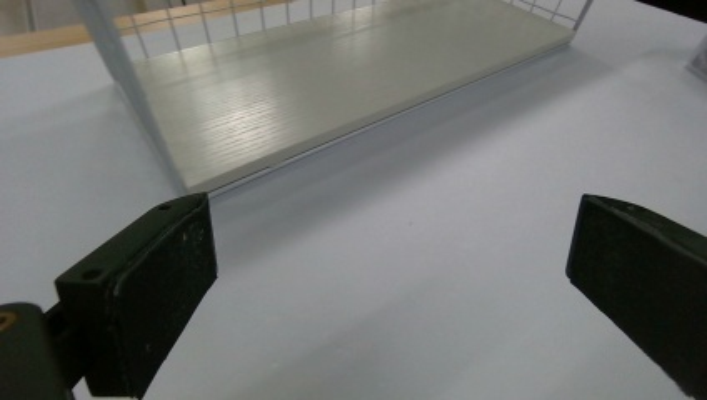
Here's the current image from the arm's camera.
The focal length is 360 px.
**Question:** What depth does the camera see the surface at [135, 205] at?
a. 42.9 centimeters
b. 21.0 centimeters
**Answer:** b

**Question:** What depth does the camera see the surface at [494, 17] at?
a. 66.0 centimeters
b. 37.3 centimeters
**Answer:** b

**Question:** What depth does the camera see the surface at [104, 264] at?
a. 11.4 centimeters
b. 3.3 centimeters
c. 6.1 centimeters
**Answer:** c

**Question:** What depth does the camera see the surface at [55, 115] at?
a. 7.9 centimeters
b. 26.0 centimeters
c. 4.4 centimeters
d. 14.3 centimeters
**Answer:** b

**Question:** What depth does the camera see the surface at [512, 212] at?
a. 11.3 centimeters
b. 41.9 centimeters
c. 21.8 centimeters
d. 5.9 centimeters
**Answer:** c

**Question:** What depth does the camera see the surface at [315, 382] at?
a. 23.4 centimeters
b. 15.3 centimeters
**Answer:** b

